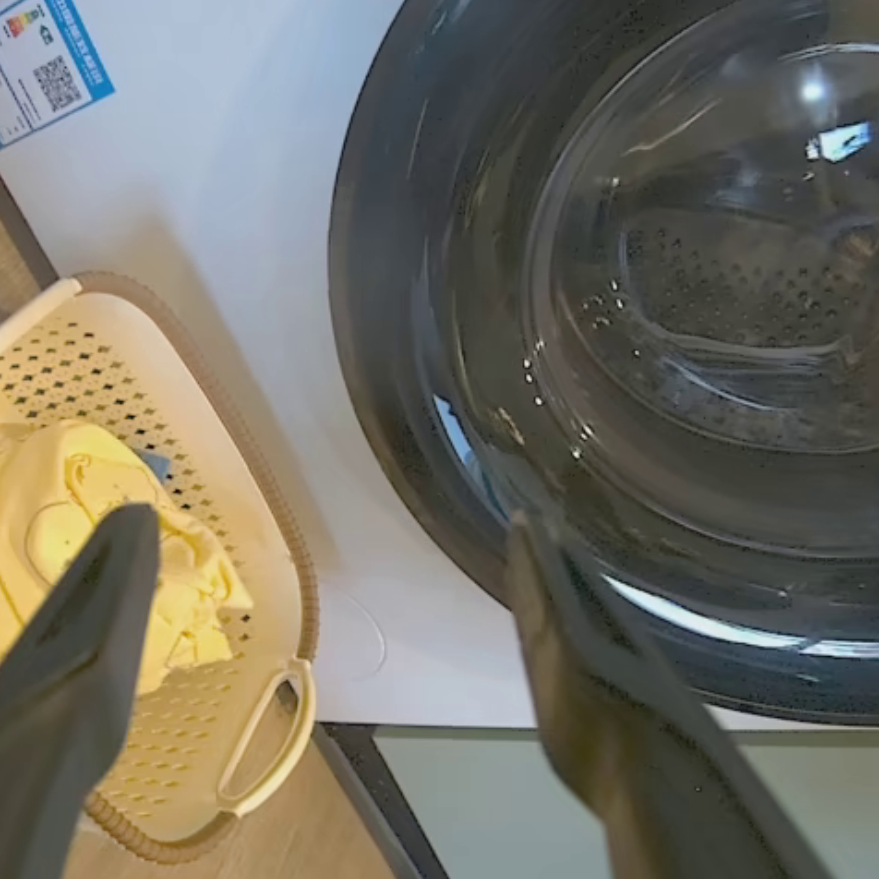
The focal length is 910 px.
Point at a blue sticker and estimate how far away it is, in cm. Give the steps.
Location: (26, 65)
Edges: (0, 13), (54, 121)
Size in pixels = √((54 − 0)² + (121 − 13)²) = 121 px
Real size ≈ 6.9 cm
Distance from the camera = focal length × real size ÷ size in pixels = 910 × 6.9 ÷ 121 = 51.9 cm
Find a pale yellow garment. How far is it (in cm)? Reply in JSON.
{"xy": [60, 471], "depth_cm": 51.5}
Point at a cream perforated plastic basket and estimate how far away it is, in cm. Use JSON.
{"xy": [84, 361], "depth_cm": 55.8}
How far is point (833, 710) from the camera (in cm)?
49.4
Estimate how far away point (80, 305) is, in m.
0.515
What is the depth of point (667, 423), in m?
0.510
